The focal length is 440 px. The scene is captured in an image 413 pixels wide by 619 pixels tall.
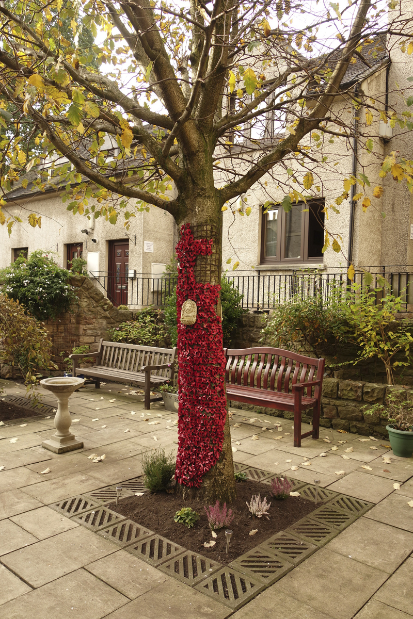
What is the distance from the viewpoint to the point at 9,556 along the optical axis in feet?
10.1

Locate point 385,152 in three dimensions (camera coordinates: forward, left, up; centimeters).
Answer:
(1109, -450, 395)

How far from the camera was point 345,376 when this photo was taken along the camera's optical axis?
6.95m

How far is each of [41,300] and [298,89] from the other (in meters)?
7.68

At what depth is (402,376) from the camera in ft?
21.5

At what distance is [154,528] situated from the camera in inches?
135

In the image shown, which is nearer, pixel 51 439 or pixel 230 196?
pixel 230 196

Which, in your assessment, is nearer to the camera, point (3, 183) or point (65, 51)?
point (65, 51)

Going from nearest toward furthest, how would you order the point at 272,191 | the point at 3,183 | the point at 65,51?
1. the point at 65,51
2. the point at 3,183
3. the point at 272,191

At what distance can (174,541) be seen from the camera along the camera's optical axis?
3.26 m

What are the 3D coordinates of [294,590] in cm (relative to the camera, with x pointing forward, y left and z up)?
(273, -54, -174)

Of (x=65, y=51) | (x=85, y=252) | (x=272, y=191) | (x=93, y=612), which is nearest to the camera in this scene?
(x=93, y=612)

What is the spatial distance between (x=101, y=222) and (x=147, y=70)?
12176 mm

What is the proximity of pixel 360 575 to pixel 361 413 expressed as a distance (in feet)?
11.6

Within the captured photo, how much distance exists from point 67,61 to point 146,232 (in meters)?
10.6

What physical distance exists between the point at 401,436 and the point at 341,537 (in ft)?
7.31

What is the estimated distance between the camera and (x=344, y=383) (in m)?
6.41

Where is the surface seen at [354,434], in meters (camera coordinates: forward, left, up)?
(6.26, -2.10, -1.77)

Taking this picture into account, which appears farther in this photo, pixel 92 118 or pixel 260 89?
pixel 260 89

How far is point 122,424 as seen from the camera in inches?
256

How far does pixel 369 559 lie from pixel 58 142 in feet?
12.9

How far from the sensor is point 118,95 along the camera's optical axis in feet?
12.8

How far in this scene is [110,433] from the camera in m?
6.00
